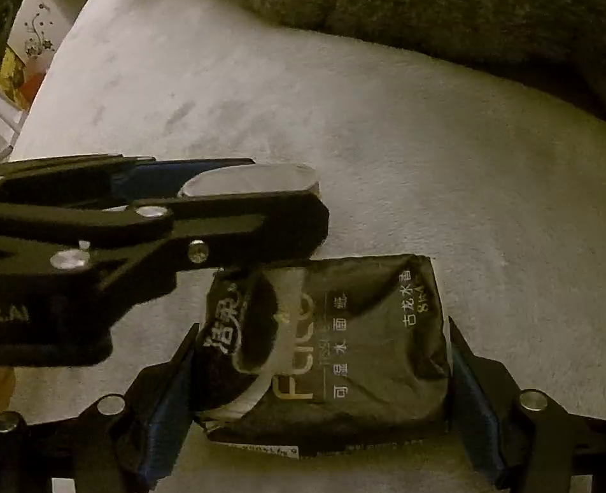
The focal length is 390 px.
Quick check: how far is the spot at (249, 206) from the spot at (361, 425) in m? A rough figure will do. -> 0.06 m
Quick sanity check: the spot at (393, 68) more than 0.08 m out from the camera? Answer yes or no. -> yes
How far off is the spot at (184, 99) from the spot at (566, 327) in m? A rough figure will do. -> 0.21 m
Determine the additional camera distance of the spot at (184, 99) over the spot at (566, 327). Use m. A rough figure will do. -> 0.11 m
